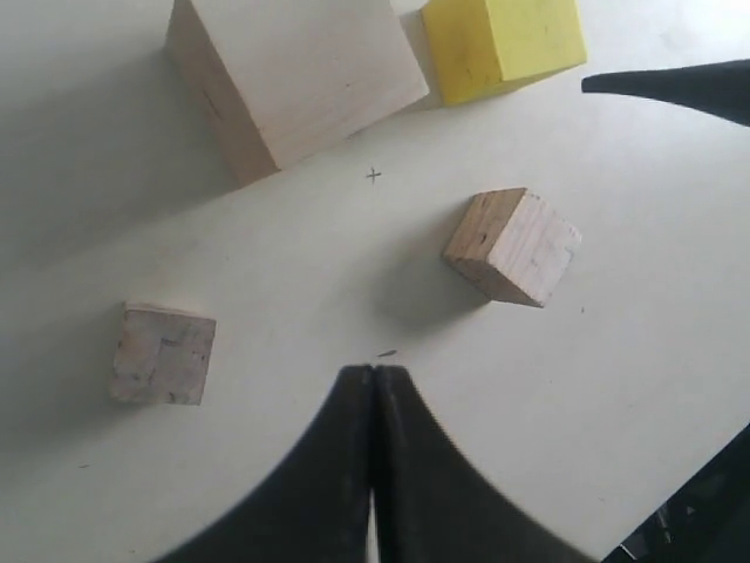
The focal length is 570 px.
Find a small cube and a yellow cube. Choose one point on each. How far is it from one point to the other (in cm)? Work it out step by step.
Small cube: pixel (511, 245), depth ≈ 31.4 cm
Yellow cube: pixel (493, 47), depth ≈ 29.4 cm
Gap in the image plane ≈ 10.1 cm
Depth gap = 31.4 - 29.4 = 2.0 cm
Distance = √(gap in the image plane² + depth gap²) = √(10.1² + 2.0²) = 10.3 cm
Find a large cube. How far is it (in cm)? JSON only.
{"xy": [287, 76], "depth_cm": 23.1}
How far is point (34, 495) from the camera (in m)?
0.269
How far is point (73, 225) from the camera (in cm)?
27.3
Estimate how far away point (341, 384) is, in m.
0.106
